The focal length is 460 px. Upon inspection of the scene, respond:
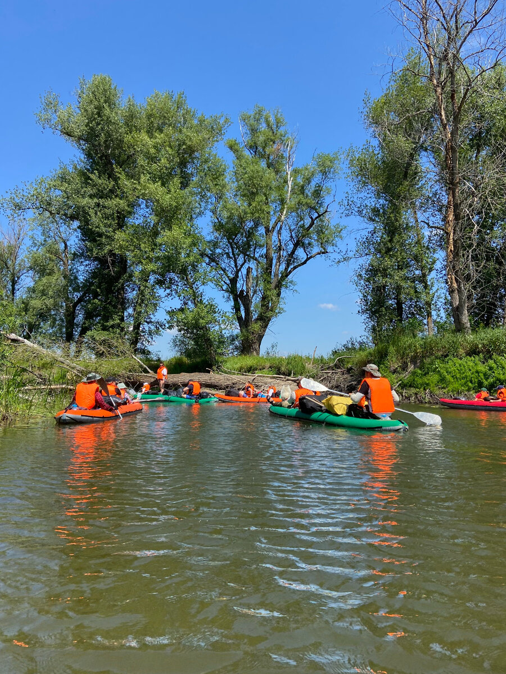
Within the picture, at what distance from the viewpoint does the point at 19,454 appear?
7453 millimetres

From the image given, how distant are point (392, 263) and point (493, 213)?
4.99m

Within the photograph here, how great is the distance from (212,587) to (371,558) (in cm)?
124

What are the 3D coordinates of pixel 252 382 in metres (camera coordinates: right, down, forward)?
(-0.01, 2.19, 22.33)

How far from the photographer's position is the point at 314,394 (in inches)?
548

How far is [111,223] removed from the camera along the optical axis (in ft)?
82.0

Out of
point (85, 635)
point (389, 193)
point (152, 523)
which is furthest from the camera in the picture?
point (389, 193)

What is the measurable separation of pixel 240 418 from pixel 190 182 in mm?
17867

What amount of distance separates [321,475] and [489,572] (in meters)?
3.05

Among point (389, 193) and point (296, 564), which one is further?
point (389, 193)

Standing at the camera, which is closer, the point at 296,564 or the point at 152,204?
the point at 296,564

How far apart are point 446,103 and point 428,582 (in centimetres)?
2258

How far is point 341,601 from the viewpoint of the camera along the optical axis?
9.16ft

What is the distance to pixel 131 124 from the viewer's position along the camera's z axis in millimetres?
26000

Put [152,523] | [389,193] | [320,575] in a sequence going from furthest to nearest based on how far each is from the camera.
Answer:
[389,193], [152,523], [320,575]

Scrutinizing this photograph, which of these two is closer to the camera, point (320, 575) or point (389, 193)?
point (320, 575)

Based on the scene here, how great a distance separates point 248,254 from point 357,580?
25837 mm

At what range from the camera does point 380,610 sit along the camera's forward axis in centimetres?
269

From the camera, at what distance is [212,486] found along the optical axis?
5.57 metres

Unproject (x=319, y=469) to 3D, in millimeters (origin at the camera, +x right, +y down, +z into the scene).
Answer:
(929, 1870, 6492)

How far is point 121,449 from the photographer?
8234mm

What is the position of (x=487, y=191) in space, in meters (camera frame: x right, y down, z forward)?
(8.39, -5.22, 16.53)

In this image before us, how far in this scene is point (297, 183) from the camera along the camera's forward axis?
92.7 feet
